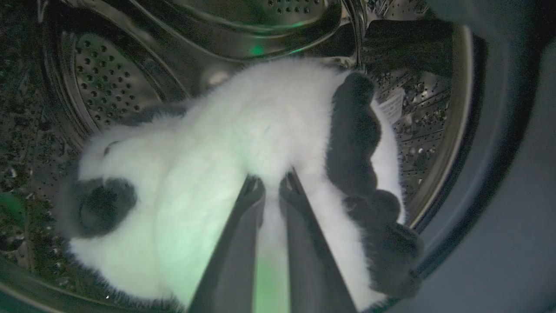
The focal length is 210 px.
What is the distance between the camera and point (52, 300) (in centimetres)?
14.0

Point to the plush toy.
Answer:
(269, 113)

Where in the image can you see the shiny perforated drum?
(108, 74)
